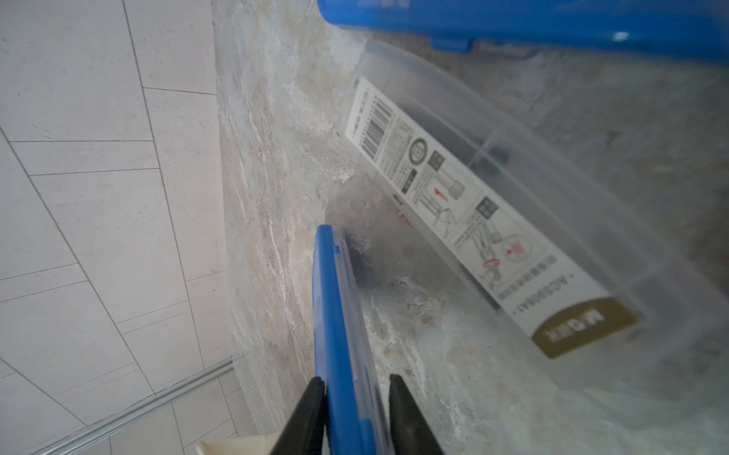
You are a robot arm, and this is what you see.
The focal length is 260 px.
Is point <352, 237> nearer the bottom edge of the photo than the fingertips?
No.
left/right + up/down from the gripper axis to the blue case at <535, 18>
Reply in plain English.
The sideways and vertical offset from the gripper's axis to the blue case at <535, 18> is 0.046 meters to the right and 0.106 meters up.
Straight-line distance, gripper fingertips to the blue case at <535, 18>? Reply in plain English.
The straight-line distance between the gripper tips and the blue case at <535, 18> is 0.117 meters.
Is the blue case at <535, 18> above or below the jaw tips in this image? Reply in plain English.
In the image, the blue case at <535, 18> is above the jaw tips.
